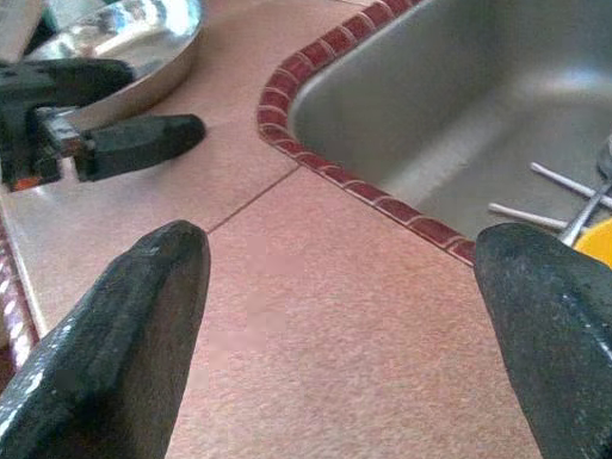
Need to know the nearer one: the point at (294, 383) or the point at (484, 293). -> point at (484, 293)
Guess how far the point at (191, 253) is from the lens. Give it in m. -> 0.091
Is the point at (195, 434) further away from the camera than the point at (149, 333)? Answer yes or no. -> Yes
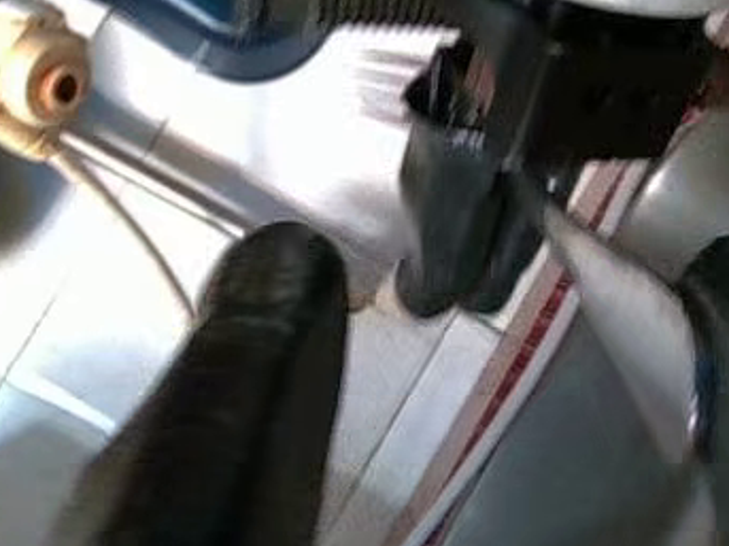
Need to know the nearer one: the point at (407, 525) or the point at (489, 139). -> point at (489, 139)
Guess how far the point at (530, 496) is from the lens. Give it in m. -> 0.495
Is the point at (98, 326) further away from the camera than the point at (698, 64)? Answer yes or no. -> Yes
